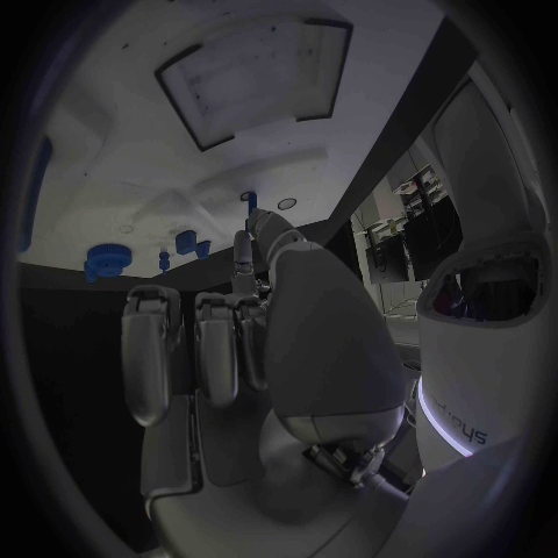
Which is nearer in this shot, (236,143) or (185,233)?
(236,143)

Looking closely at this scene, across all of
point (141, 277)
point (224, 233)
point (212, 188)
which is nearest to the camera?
point (212, 188)

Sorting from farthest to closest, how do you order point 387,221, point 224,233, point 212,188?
point 387,221, point 224,233, point 212,188

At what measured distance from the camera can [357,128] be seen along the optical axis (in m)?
0.088

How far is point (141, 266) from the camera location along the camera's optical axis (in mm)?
205

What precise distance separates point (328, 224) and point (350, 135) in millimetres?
225

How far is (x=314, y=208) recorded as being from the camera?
0.692ft

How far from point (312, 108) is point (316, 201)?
14.3 centimetres

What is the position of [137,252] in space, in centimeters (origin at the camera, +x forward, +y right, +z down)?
(16.3, -18.9, -2.8)

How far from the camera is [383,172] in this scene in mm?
156

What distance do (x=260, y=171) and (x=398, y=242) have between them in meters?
1.634

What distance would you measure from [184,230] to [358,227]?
172.5cm

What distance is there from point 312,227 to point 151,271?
324mm

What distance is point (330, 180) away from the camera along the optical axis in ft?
0.501

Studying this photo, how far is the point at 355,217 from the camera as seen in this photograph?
1509 millimetres

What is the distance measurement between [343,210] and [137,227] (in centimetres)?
30.1

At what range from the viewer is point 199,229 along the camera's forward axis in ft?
0.530

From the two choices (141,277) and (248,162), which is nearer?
(248,162)

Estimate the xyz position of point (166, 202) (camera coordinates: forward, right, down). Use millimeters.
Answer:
(105, -90, -50)

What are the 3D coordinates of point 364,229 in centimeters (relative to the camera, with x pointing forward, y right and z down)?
(142.3, 91.6, -40.4)

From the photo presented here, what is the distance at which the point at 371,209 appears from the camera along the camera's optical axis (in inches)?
50.66

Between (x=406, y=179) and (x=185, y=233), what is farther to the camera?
(x=406, y=179)

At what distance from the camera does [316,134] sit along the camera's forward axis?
91 mm
